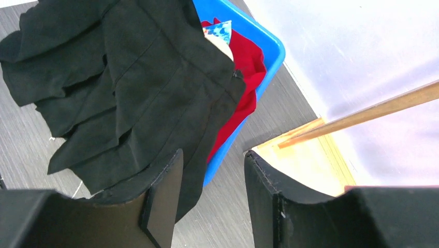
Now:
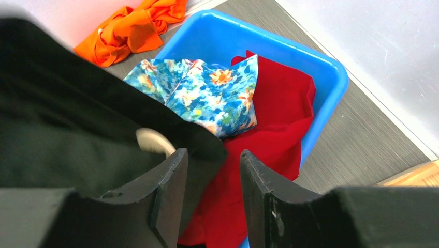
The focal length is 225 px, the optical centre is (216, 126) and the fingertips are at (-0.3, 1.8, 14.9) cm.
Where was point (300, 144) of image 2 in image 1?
[255, 91]
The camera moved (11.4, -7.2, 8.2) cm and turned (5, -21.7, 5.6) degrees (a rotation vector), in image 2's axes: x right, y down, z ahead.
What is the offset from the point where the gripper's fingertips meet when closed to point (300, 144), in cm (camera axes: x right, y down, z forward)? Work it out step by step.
Match in image 1: (255, 91)
Lens distortion: small
Without the rotation = (255, 91) rotated by (-5, 21.7, -5.6) degrees = (349, 99)
Shift in x = 349 - 300 = 49 px
Pixels from centre = 349 - 216 = 133 px
Depth = (focal length × move right - pixels from centre × move ahead) / shift = (225 × 11.4 - 133 × 8.2) / 49 = (2565 - 1090.6) / 49 = 1474.4 / 49 = 30.1 cm
Right of the camera = (x - centre x) × depth / focal length = (300 - 216) × 30.1 / 225 = 11.2 cm
Down from the camera = (y - centre y) × depth / focal length = (144 - 126) × 30.1 / 225 = 2.4 cm
From the fingertips = (right, down, depth) - fingertips = (11.2, 2.4, 30.1) - (-0.3, 1.8, 14.9) = (11.5, 0.6, 15.2) cm
Would the fingertips close on that exact spot? no
